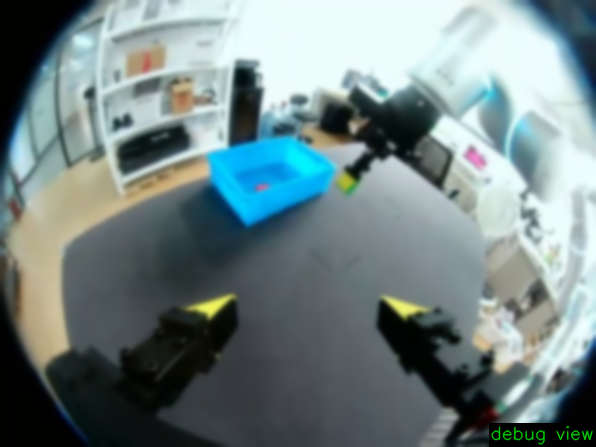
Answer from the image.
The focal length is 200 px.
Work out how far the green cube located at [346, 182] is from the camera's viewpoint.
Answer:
About 257 mm.
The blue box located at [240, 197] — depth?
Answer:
The depth is 296 mm.
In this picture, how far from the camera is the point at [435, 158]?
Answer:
1630 mm or so.
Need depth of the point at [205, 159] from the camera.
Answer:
1643 mm from the camera.
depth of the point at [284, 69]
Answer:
1806 mm.
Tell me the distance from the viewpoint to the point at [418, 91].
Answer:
Somewhere near 164 mm.
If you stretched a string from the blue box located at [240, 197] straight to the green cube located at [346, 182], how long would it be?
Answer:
164 mm or so.
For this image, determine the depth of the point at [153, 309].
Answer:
195 mm or so.
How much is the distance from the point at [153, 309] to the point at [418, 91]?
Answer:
Just about 448 mm.
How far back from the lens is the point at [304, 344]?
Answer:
Close to 224 mm.
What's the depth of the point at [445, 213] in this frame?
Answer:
I'd estimate 566 mm.
